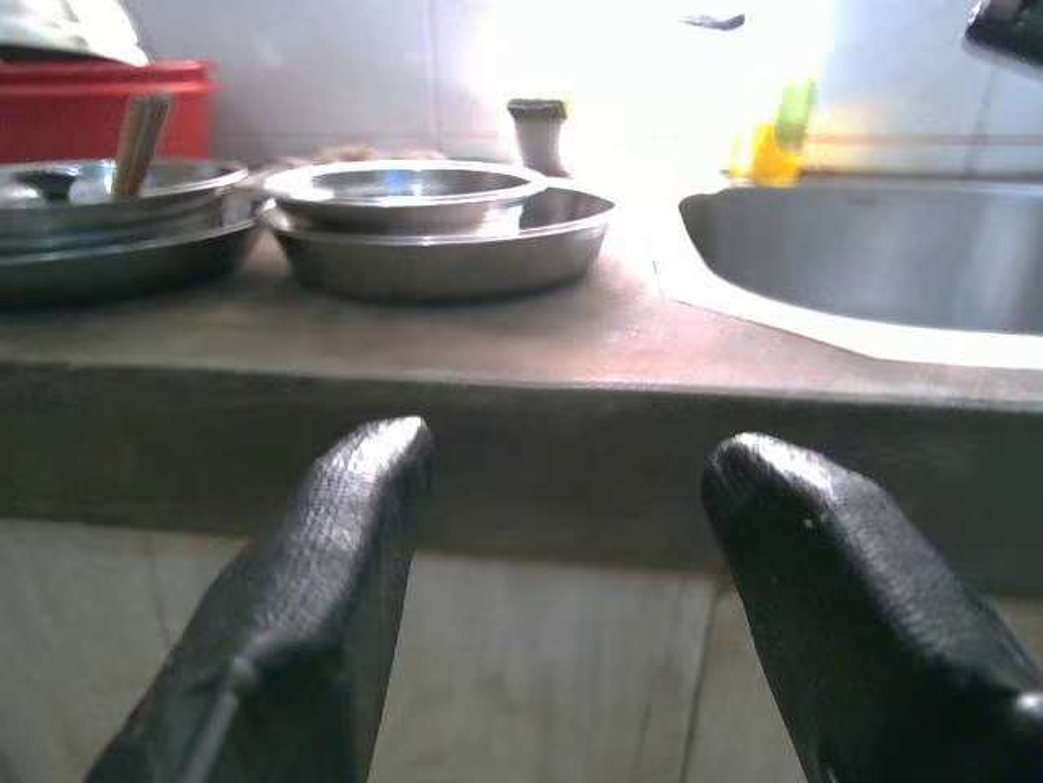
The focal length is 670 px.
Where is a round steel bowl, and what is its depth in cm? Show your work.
Position in the image: (556, 245)
Opposite edges: (288, 257), (604, 236)
Apparent size = sqrt((604 - 288)**2 + (257 - 236)**2) = 317 px
Actual size ~ 14.9 cm
Depth = focal length * actual size / apparent size = 670 * 14.9 / 317 = 31.5 cm
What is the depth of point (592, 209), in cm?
37.5
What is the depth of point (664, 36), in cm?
67.0
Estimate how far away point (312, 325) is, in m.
0.28
